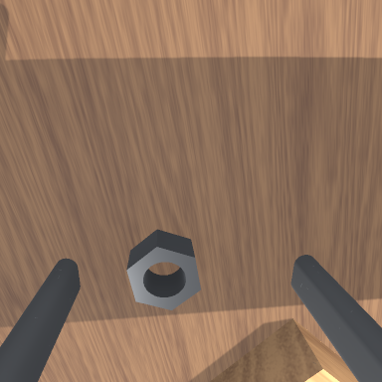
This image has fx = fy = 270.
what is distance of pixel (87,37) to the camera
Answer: 4.0in
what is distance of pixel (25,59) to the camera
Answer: 4.0in
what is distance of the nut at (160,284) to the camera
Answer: 5.3in
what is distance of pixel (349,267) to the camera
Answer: 6.1in
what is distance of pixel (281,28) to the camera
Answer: 4.3in
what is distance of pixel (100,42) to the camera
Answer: 4.1in
